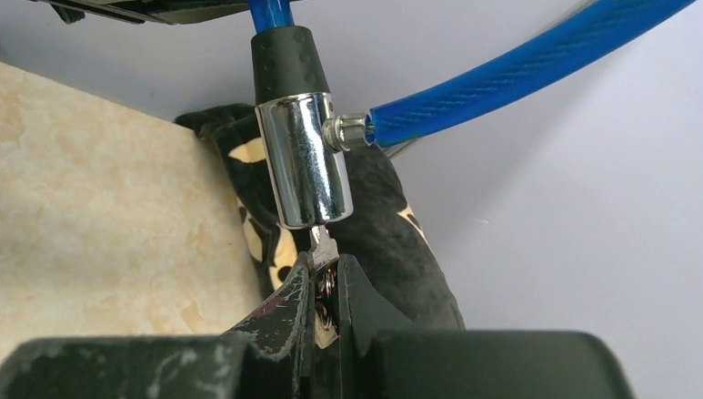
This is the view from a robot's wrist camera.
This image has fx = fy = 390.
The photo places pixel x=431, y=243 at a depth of 0.86 m.
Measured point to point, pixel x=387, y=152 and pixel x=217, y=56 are 0.47 m apart.
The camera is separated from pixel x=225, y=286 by 0.56 m.
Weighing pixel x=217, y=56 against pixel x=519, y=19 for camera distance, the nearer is pixel x=217, y=56.
